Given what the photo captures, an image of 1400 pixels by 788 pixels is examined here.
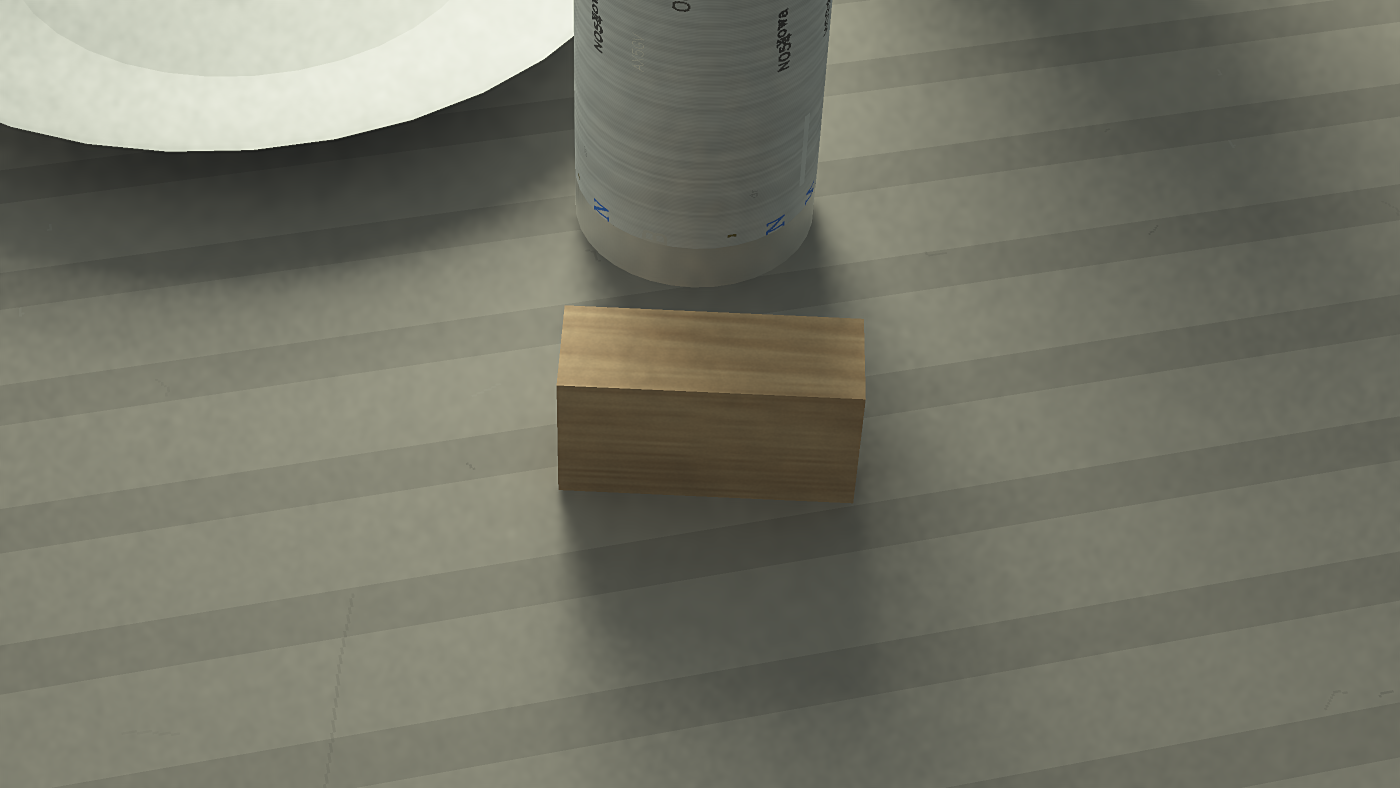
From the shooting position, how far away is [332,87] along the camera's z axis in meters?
0.708

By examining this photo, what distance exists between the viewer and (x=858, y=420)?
590mm

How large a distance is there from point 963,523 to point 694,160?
0.397 feet

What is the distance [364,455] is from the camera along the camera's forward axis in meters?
0.619

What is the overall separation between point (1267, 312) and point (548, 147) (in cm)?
21.6

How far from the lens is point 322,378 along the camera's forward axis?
0.638 m

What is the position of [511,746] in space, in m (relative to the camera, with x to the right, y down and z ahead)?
(-0.045, 0.083, 0.557)

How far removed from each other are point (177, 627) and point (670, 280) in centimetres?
17.4

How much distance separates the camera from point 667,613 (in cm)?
58.6

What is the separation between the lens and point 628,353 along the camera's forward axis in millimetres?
593

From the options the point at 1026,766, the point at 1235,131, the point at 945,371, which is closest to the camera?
the point at 1026,766

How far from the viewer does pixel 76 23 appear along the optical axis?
0.734 meters

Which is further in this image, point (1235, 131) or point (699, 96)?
point (1235, 131)

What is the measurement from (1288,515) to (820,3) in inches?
7.14

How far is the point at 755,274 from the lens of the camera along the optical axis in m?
0.670

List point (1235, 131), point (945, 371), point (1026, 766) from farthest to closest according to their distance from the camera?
point (1235, 131), point (945, 371), point (1026, 766)

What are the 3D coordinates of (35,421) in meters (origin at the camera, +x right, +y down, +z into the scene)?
(-0.176, 0.007, 0.624)

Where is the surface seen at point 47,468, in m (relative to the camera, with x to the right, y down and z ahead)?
(-0.170, 0.019, 0.613)

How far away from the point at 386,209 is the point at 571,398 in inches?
4.99

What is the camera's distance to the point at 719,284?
66.7 centimetres

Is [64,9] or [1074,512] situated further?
[64,9]

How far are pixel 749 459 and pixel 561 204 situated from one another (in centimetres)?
12.5
